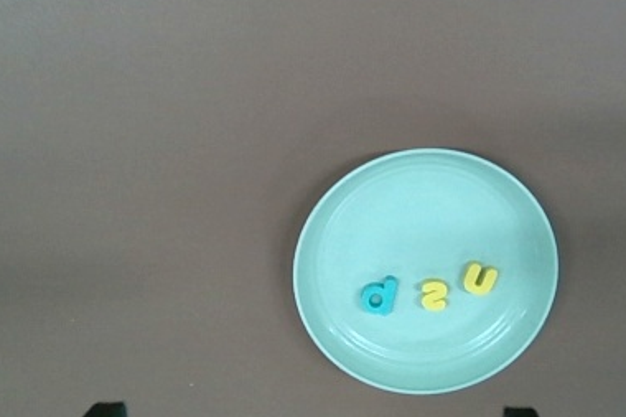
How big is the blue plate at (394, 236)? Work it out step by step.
Real size ~ 19.7 cm
Edge pixels: (294, 271), (557, 271)
Size in the image = 557 - 294 = 263 px
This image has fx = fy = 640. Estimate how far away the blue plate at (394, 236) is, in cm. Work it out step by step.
Distance = focal length * real size / size in the image = 640 * 19.7 / 263 = 47.9 cm
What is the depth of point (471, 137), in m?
0.474
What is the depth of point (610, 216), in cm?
49.2
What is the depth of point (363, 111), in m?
0.467
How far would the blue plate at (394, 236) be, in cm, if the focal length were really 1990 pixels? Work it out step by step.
Distance = focal length * real size / size in the image = 1990 * 19.7 / 263 = 149.1 cm
